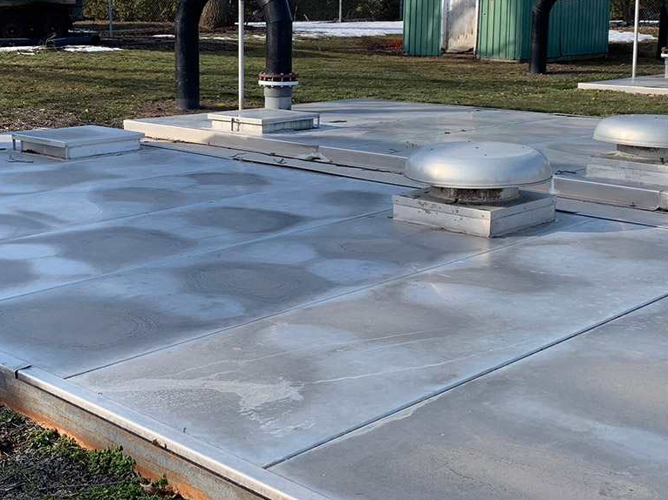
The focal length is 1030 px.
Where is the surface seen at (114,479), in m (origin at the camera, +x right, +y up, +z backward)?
(-0.75, -0.78, -3.55)

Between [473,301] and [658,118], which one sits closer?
[473,301]

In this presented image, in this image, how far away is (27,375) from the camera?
4000 millimetres

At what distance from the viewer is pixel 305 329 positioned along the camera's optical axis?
4703mm

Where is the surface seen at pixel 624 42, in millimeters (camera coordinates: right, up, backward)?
(7181, 5171, -25862)

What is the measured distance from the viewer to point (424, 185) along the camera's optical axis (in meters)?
6.75

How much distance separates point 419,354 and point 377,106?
872 cm

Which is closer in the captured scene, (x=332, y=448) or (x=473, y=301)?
(x=332, y=448)

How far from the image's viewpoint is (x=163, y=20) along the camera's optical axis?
106 ft

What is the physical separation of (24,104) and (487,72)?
9.01 meters

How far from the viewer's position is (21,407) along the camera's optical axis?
13.2 feet

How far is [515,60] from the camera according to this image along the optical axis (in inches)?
839

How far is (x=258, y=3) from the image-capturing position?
36.6 feet

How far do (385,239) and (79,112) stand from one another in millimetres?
7399

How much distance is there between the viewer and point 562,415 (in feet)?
12.5

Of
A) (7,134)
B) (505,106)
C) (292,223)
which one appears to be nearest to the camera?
(292,223)

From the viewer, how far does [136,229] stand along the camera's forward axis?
6.54 m

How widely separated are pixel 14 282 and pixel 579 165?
5116 millimetres

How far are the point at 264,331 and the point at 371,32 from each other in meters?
25.2

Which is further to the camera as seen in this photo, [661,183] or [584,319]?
[661,183]

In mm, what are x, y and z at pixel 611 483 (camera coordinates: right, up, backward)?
(849, -714, -3331)

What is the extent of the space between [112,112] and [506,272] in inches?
321

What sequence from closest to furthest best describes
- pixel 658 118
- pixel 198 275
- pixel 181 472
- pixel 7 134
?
pixel 181 472
pixel 198 275
pixel 658 118
pixel 7 134
